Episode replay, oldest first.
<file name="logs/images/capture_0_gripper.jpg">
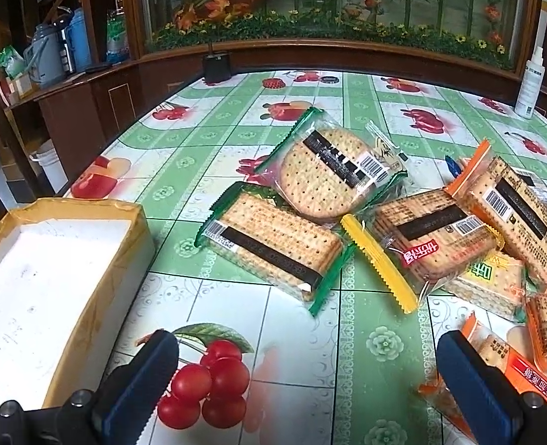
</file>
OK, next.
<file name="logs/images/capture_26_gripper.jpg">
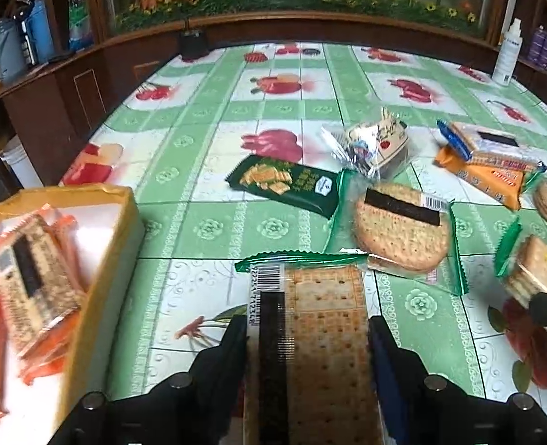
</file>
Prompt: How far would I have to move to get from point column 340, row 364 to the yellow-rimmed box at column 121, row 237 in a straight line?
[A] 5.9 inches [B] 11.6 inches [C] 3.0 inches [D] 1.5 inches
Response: A

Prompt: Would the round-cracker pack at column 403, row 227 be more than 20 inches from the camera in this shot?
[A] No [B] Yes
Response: A

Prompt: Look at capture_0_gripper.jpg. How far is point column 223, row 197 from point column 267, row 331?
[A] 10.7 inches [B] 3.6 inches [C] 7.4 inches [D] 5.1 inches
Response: D

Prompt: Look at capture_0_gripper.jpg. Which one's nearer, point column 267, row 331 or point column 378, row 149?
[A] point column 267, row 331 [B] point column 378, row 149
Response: A

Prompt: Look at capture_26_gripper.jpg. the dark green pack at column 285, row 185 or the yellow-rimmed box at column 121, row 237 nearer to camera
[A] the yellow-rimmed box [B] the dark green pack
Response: A

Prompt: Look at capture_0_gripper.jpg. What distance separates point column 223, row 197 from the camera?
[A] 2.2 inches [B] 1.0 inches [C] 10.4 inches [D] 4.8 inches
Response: C

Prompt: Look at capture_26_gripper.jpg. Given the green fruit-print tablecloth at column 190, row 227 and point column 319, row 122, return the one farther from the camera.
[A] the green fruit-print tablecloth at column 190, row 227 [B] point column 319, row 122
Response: B

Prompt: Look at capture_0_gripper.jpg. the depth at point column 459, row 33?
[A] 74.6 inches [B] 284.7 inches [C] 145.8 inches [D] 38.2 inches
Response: D

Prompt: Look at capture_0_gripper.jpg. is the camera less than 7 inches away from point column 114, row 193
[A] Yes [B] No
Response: B

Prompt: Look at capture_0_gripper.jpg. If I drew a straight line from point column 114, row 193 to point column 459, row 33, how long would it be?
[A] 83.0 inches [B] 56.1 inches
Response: B

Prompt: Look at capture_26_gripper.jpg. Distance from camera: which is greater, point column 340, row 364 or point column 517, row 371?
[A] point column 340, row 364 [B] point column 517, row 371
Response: B

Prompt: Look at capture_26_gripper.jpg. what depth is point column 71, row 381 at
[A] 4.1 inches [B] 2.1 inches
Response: A

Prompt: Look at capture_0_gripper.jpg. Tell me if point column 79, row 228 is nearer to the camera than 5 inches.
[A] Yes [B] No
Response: B

